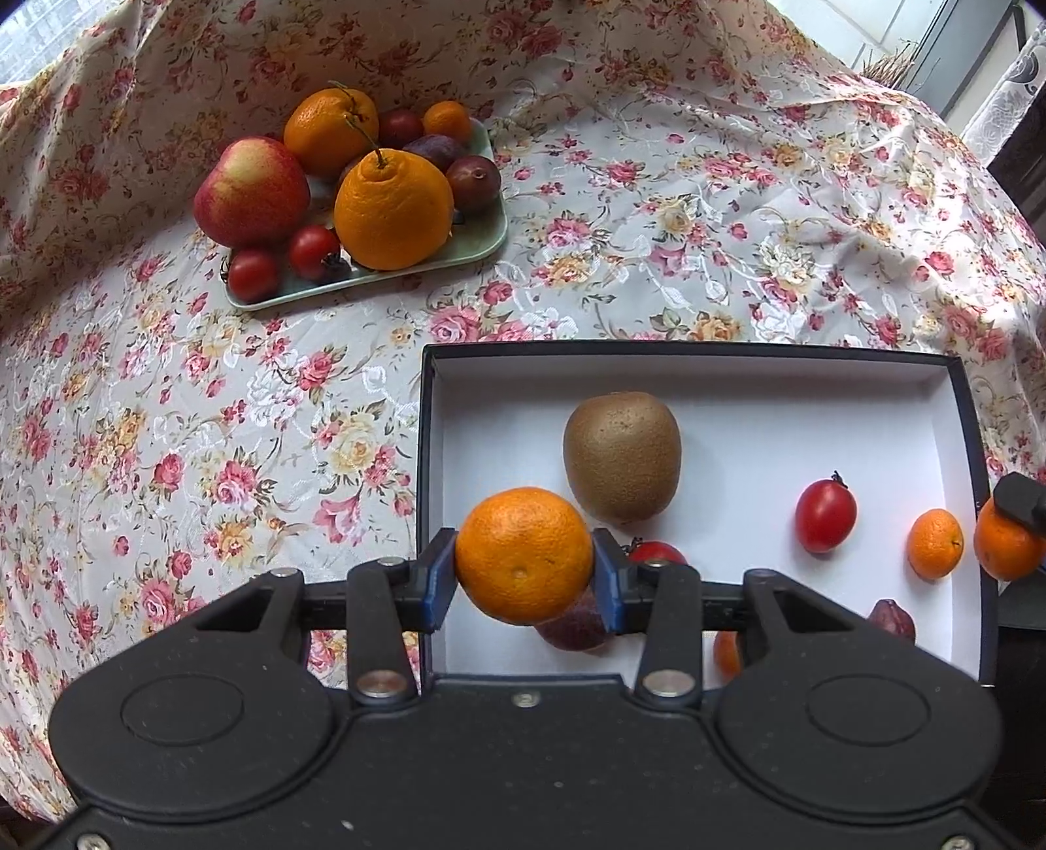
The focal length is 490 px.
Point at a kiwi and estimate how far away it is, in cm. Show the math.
Location: (622, 446)
Edge pixels: (613, 394), (634, 521)
Size in the image = √((634 - 613)² + (521 - 394)²) = 129 px
Actual size ≈ 5.6 cm
Depth = focal length × actual size / size in the image = 490 × 5.6 / 129 = 21.3 cm
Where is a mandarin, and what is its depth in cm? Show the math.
Location: (524, 544)
Edge pixels: (507, 490), (540, 623)
Size in the image = √((540 - 507)² + (623 - 490)²) = 137 px
Actual size ≈ 3.9 cm
Depth = focal length × actual size / size in the image = 490 × 3.9 / 137 = 13.9 cm
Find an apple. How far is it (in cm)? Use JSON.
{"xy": [252, 202], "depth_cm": 22.8}
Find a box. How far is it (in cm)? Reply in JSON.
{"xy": [768, 420], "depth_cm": 24.5}
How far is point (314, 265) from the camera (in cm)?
25.6
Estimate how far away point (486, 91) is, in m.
0.301
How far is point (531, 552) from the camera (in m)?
0.127
